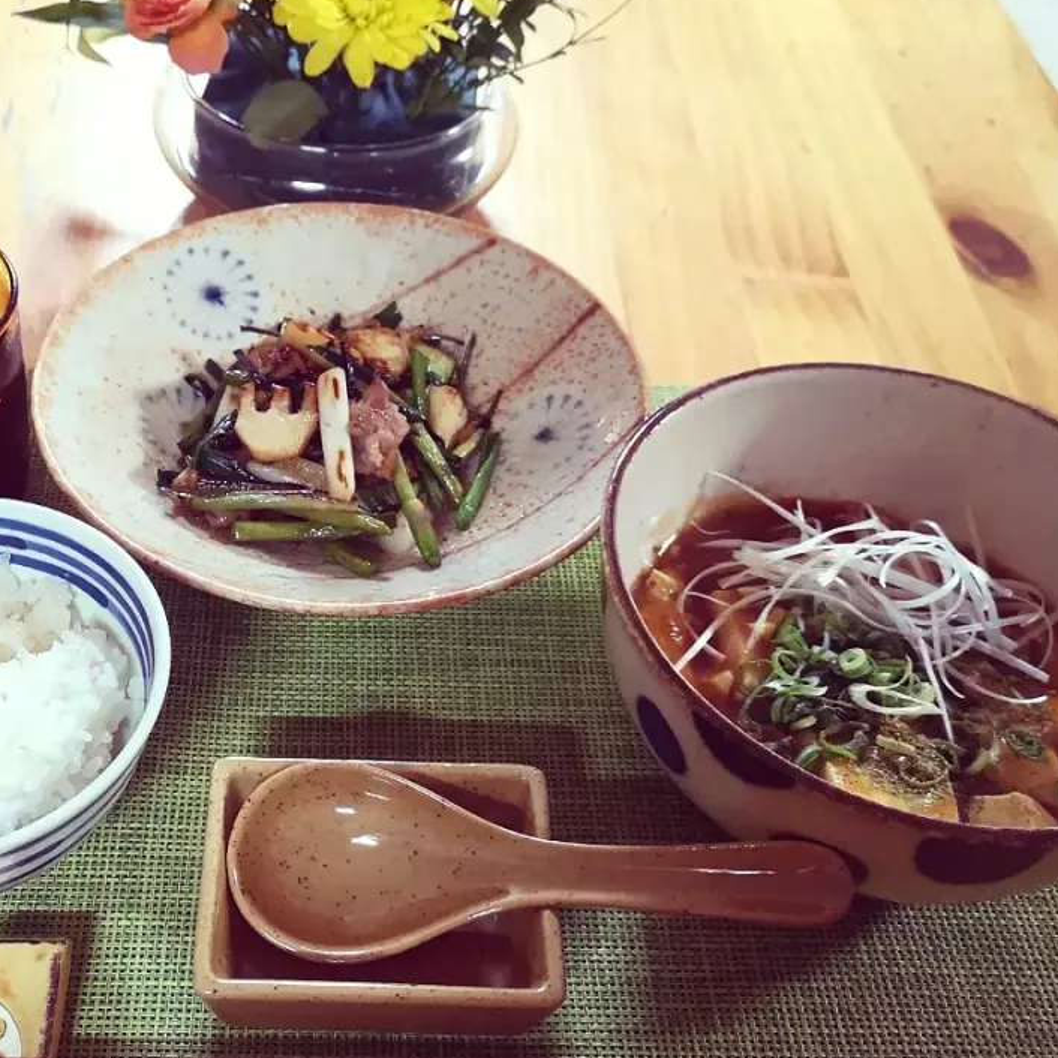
Looking at this picture, how long is the shredded white leek garnish at [884, 598]?
[a] 5 cm
[b] 10 cm
[c] 2 cm
[d] 3 cm
Answer:
[b]
Measure longest side of the large ceramic bowl at [316, 280].
[a] 19 cm
[b] 34 cm
[c] 10 cm
[d] 61 cm
Answer:
[a]
Tell me the distance from the viewpoint to the large ceramic bowl at [316, 280].
[a] 62 cm
[b] 100 cm
[c] 164 cm
Answer:
[a]
How far is the shredded white leek garnish at [884, 598] from where the picture was taken?
[a] 24 cm
[b] 51 cm
Answer:
[b]
